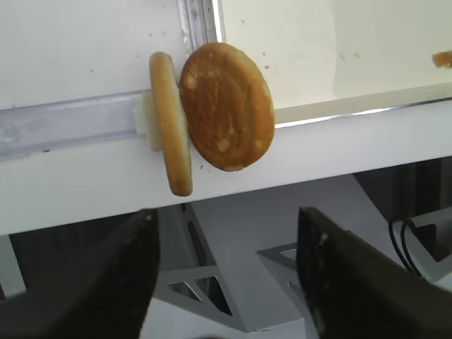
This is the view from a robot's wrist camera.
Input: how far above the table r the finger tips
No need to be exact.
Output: 17 cm
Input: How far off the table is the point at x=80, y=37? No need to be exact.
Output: 0 cm
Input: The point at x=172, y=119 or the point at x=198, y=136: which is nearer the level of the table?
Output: the point at x=198, y=136
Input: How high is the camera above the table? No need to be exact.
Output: 28 cm
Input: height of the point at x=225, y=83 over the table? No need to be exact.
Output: 6 cm
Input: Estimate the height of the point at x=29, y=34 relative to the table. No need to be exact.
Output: 0 cm
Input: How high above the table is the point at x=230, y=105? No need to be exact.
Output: 7 cm
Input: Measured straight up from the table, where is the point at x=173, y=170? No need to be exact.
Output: 9 cm
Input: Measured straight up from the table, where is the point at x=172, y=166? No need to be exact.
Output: 10 cm
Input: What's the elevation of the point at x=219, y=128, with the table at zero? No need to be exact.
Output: 6 cm
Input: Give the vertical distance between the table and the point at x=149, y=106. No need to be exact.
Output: 5 cm
